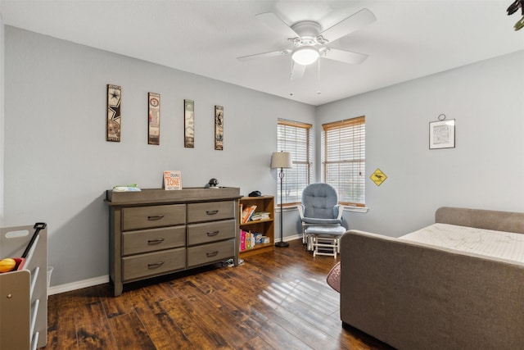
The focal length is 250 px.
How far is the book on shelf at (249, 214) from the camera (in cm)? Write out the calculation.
Endpoints: (252, 205), (243, 223)
Real size ~ 30.4 cm
Size in the image = sqrt((252 - 243)**2 + (223 - 205)**2) = 20 px
Depth = focal length * real size / size in the image = 250 * 30.4 / 20 = 380.0 cm
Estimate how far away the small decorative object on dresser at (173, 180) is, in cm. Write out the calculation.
Endpoints: (172, 170), (172, 190)
Real size ~ 24.7 cm
Size in the image = 190 - 170 = 20 px
Depth = focal length * real size / size in the image = 250 * 24.7 / 20 = 308.8 cm
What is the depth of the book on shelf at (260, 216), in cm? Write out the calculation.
Endpoints: (251, 217), (269, 215)
Real size ~ 29.4 cm
Size in the image = sqrt((269 - 251)**2 + (217 - 215)**2) = 18 px
Depth = focal length * real size / size in the image = 250 * 29.4 / 18 = 408.3 cm
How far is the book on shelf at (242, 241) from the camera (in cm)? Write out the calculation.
Endpoints: (242, 229), (242, 251)
Real size ~ 31.4 cm
Size in the image = 251 - 229 = 22 px
Depth = focal length * real size / size in the image = 250 * 31.4 / 22 = 356.8 cm
